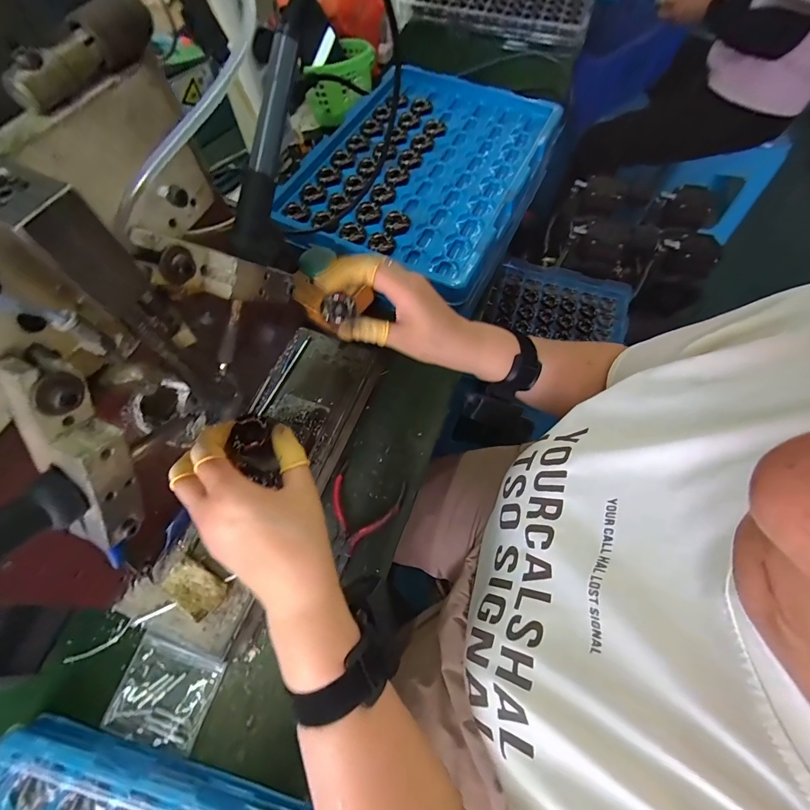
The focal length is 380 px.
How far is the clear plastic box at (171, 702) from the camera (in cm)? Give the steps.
Endpoints: (184, 647), (142, 744)
True size: about 8.8 cm
Size in pixels = sqrt((184 - 142)^2 + (744 - 647)^2) = 106 px
Distance = focal length * true size / size in pixels = 380 * 8.8 / 106 = 31.5 cm
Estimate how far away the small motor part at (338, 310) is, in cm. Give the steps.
Endpoints: (320, 308), (356, 308)
True size: about 3.2 cm
Size in pixels = 356 - 320 = 36 px
Distance = focal length * true size / size in pixels = 380 * 3.2 / 36 = 33.8 cm
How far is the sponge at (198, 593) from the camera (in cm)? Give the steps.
Endpoints: (170, 568), (217, 608)
True size: about 4.9 cm
Size in pixels = sqrt((217 - 170)^2 + (608 - 568)^2) = 62 px
Distance = focal length * true size / size in pixels = 380 * 4.9 / 62 = 30.0 cm
